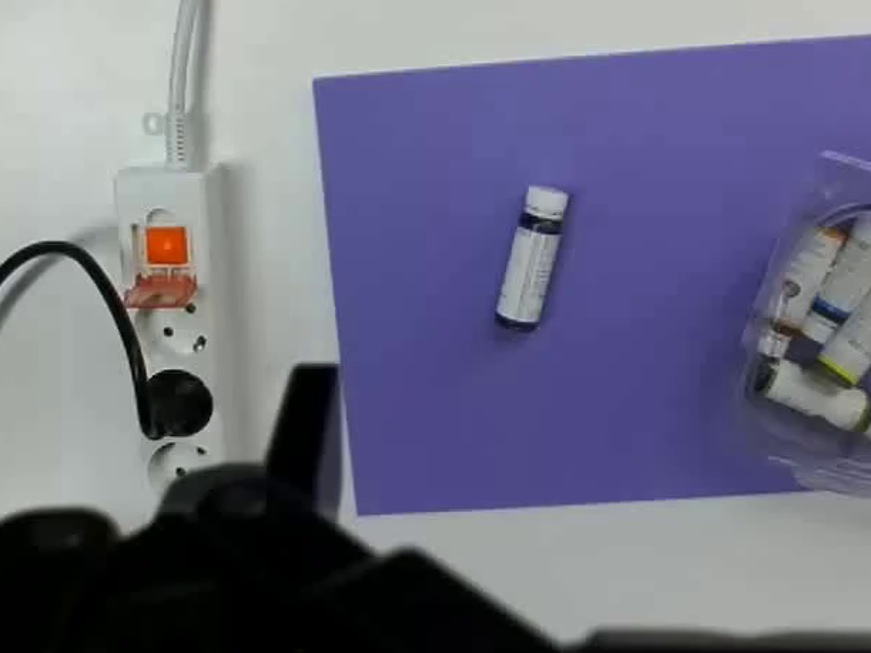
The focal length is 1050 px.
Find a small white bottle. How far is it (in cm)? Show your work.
Location: (529, 260)
Endpoints: (515, 329), (548, 187)
Apparent span = √((548 - 515)² + (329 - 187)²) = 146 px
Physical span ≈ 7.9 cm
Depth = focal length · physical span / apparent span = 1050 · 7.9 / 146 = 56.8 cm
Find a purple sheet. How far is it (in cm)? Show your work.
Location: (428, 200)
Endpoints: (619, 55), (654, 501)
Apparent span = √((654 - 619)² + (501 - 55)²) = 447 px
Physical span ≈ 26.0 cm
Depth = focal length · physical span / apparent span = 1050 · 26.0 / 447 = 61.1 cm
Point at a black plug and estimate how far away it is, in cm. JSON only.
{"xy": [177, 404], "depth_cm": 56.4}
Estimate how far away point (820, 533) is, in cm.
62.2
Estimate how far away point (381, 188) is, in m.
0.576
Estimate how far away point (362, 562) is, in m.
0.099
